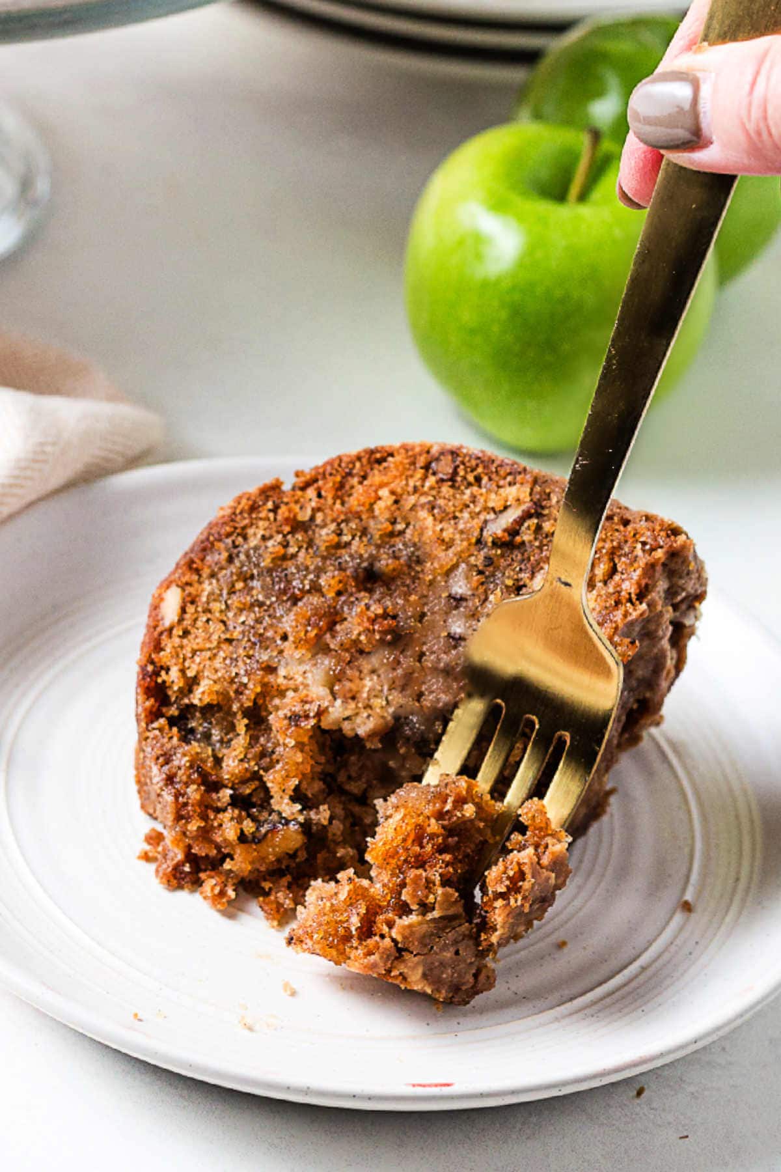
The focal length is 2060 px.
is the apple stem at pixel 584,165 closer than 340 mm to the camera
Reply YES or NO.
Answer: NO
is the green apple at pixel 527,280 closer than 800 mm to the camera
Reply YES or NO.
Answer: YES
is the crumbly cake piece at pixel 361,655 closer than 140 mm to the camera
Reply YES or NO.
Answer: NO
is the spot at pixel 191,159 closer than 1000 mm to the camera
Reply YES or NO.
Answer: YES
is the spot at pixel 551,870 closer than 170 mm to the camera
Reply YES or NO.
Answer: NO
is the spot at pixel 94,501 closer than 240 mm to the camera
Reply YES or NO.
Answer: NO
